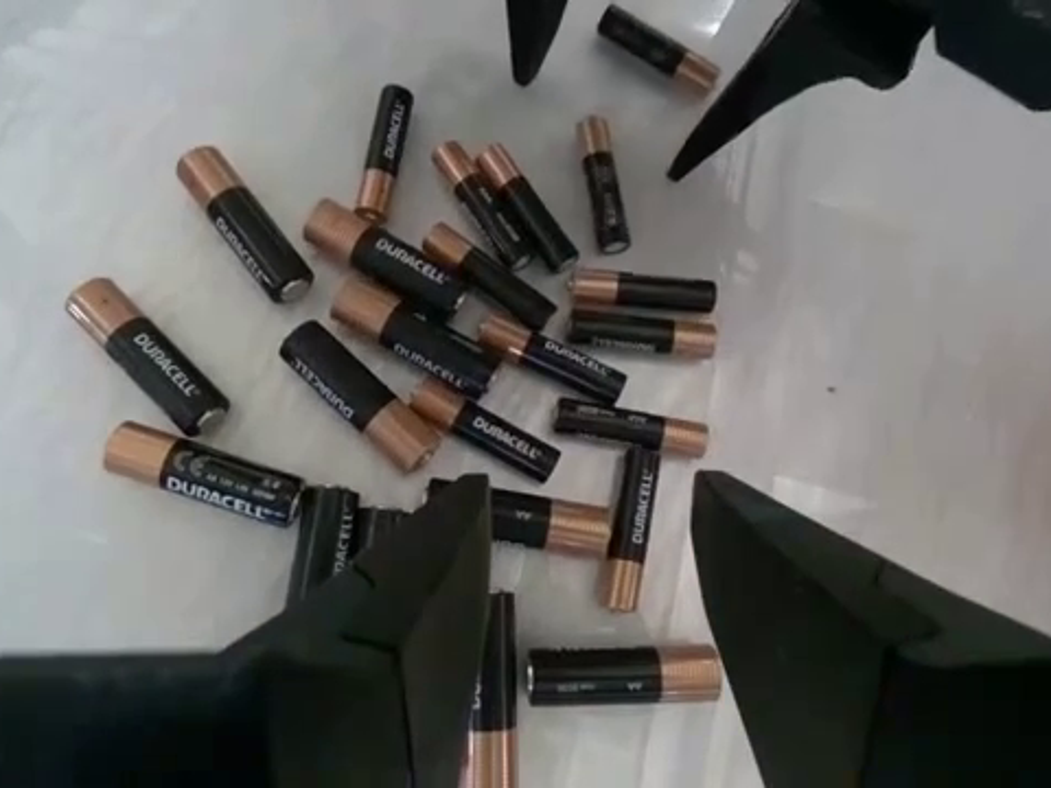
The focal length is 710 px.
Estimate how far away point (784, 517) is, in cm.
8.6
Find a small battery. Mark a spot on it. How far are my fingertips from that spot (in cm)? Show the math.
Where the fingertips would meet: pixel (591, 510), depth ≈ 10.9 cm
Small battery: pixel (647, 675), depth ≈ 17.6 cm
Forward = object depth - fingertip depth = 17.6 - 10.9 = 6.7 cm
Right of the fingertips ≈ 2.0 cm
Down from the fingertips ≈ 5.3 cm
Straight-line distance = sqrt(forward^2 + right^2 + down^2) = sqrt(6.7^2 + 2.0^2 + 5.3^2) = 8.8 cm
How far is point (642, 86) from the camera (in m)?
0.237
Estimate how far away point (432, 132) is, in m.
0.222
